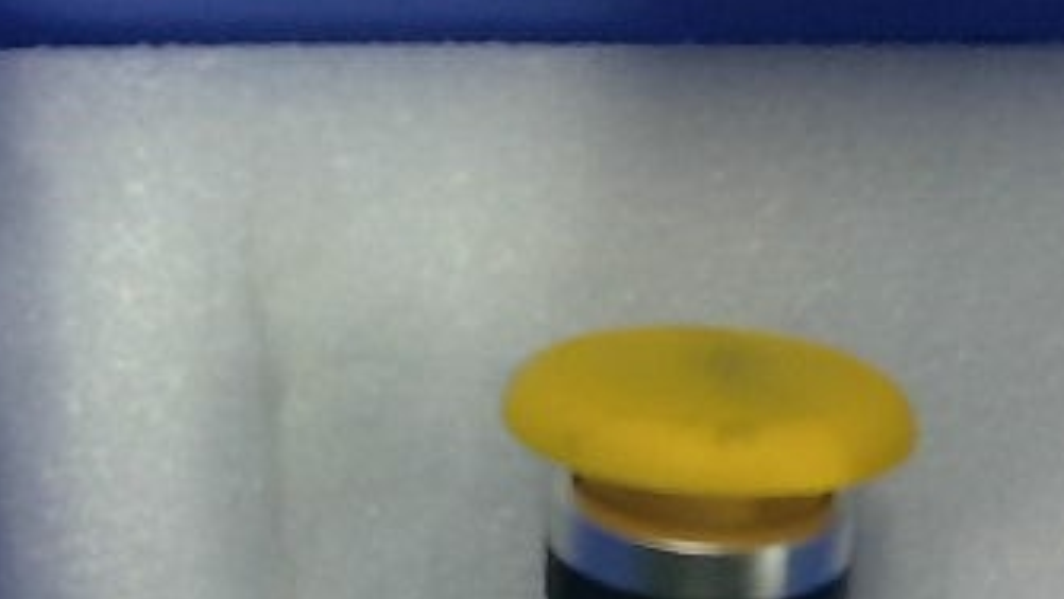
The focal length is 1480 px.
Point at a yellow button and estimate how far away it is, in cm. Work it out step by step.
Position in the image: (654, 409)
Endpoints: (504, 411), (909, 411)
Size in the image = 909 − 504 = 405 px
Actual size ≈ 4.0 cm
Distance from the camera = focal length × actual size ÷ size in the image = 1480 × 4.0 ÷ 405 = 14.6 cm
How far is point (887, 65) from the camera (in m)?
0.16
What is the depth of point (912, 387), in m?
0.17
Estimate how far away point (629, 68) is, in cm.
16.1
